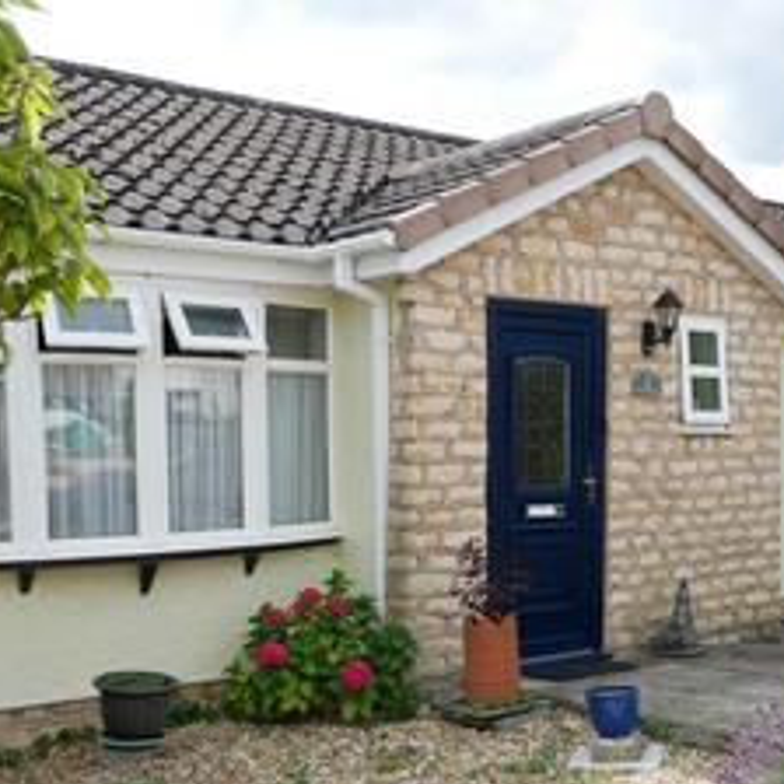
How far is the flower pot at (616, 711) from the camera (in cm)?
669.9
